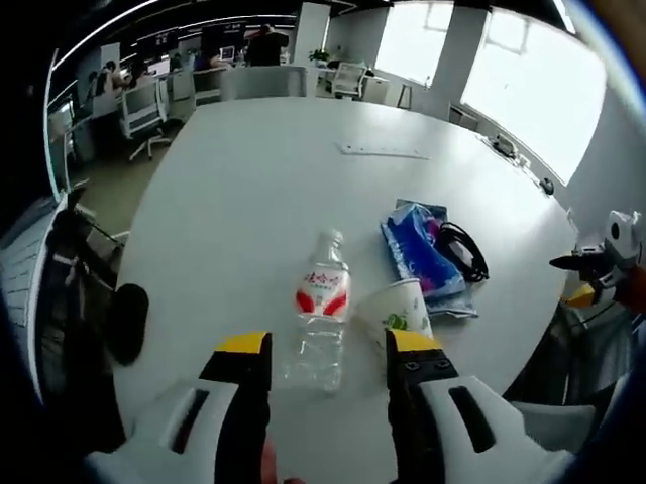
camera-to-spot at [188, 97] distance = 3021 mm.
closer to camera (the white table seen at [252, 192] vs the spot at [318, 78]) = The white table seen at [252, 192].
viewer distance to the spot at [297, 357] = 188 mm.
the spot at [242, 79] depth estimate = 716 mm.
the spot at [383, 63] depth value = 2936 mm.
